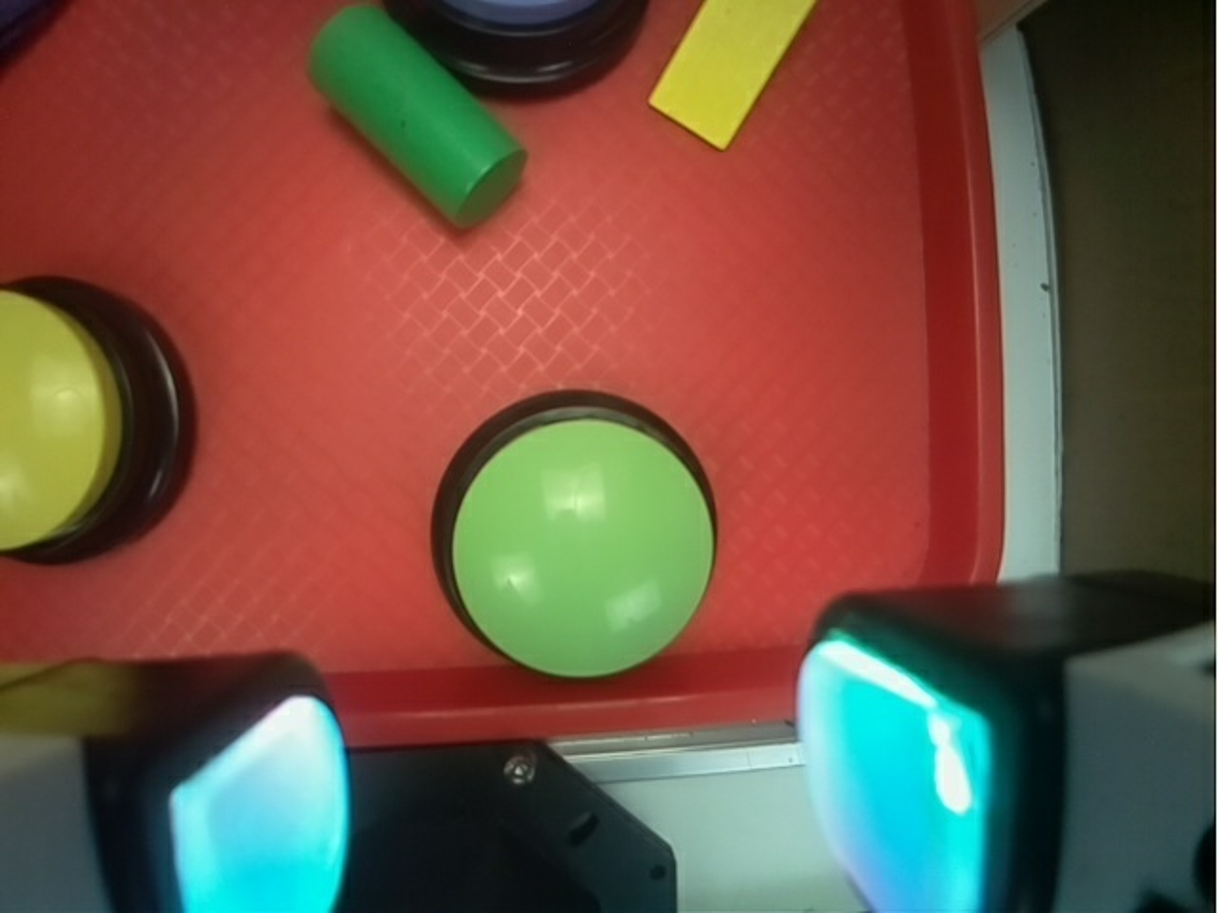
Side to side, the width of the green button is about 79 millimeters.
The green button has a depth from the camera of 171 millimeters.
